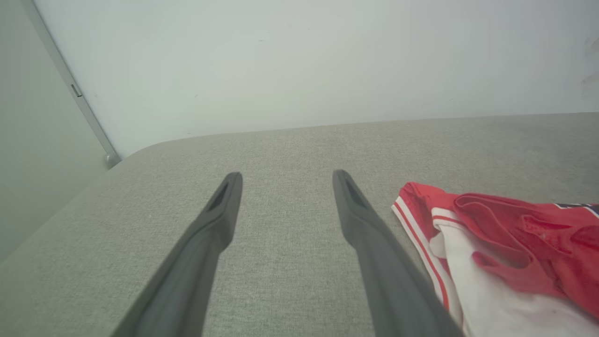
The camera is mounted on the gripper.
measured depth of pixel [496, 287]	15.3 cm
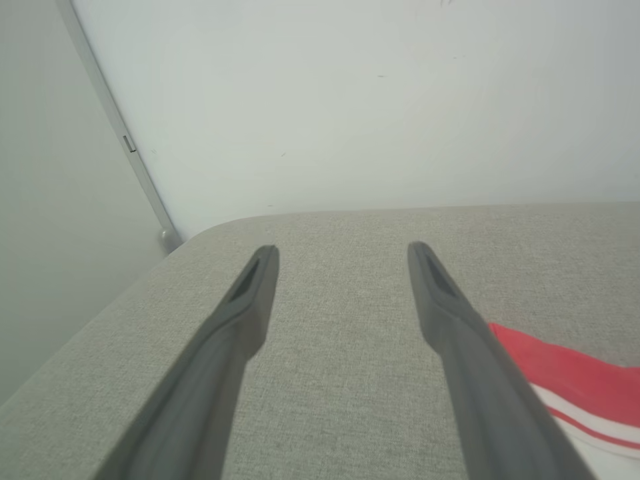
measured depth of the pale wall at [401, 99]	52.6 cm
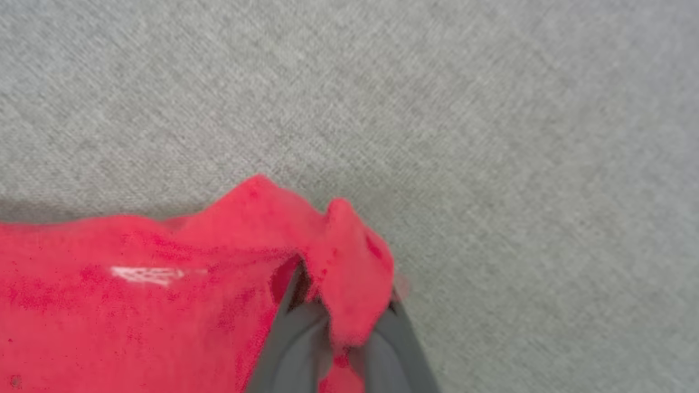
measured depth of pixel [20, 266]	12.8 cm
